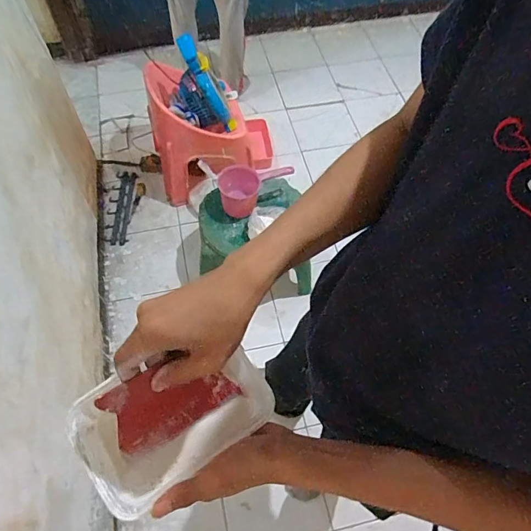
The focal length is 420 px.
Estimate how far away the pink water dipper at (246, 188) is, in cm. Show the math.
Edges: (218, 173), (292, 173)
True size ~ 24.7 cm
Apparent size = 292 - 218 = 74 px
Distance from the camera = focal length * true size / apparent size = 420 * 24.7 / 74 = 140.2 cm
